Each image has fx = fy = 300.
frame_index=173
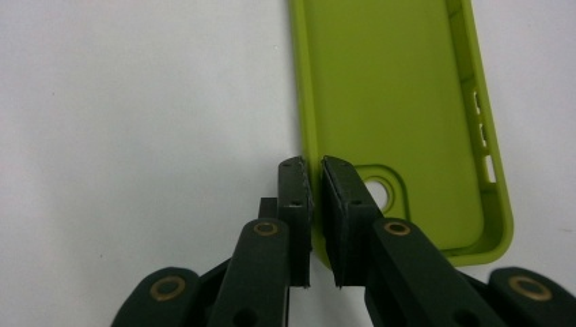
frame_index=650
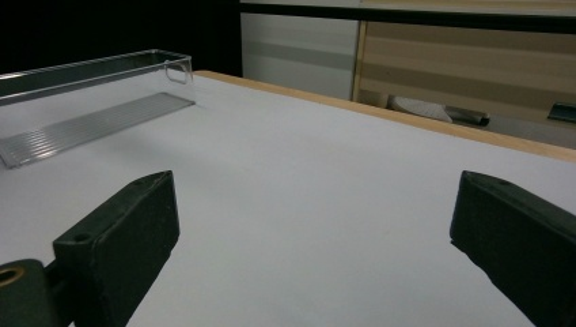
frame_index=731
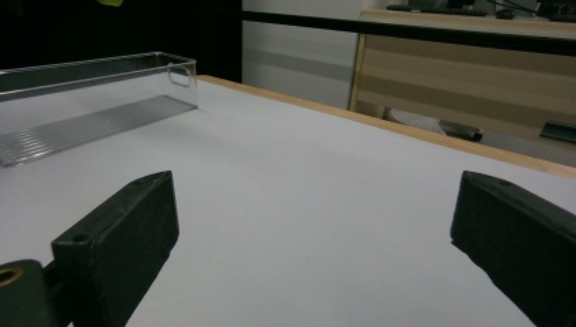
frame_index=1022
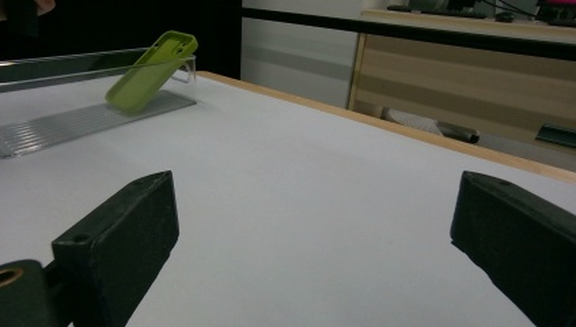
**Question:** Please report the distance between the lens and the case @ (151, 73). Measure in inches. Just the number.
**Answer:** 15.9

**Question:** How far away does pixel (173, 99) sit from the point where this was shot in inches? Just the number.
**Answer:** 17.5

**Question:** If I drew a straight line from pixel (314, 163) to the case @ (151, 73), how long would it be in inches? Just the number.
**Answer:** 10.2

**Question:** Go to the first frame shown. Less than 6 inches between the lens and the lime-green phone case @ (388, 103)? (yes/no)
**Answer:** yes

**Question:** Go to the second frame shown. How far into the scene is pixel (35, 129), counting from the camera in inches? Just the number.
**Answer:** 12.7

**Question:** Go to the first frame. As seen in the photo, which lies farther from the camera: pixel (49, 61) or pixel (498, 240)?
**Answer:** pixel (49, 61)

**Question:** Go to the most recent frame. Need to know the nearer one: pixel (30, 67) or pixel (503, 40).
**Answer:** pixel (30, 67)

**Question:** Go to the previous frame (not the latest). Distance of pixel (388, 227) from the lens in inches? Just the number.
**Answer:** 9.7

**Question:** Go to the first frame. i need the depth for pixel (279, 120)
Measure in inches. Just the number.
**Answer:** 4.7

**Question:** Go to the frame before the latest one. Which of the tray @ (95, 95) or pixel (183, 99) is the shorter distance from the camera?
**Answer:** tray @ (95, 95)

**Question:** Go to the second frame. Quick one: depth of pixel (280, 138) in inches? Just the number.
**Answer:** 14.7

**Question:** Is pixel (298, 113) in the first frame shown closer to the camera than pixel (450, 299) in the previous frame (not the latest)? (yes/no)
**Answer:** yes

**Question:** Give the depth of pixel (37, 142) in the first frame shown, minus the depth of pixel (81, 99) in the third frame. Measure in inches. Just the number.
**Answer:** -9.0

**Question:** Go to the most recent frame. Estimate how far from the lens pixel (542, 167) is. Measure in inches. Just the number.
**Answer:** 15.5

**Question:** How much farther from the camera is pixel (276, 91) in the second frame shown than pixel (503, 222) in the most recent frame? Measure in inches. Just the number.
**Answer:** 20.5

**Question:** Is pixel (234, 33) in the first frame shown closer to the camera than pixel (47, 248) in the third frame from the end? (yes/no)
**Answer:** yes

